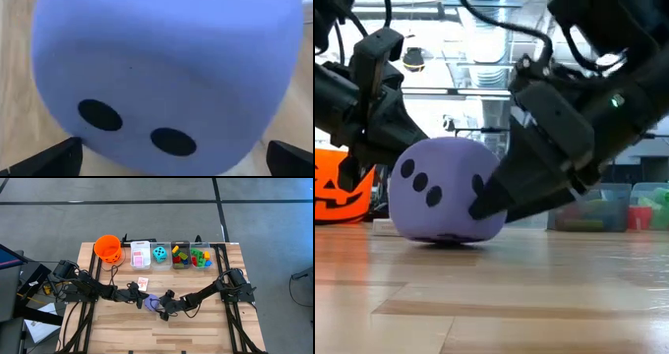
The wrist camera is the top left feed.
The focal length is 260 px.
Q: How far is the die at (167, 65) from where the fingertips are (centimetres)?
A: 5
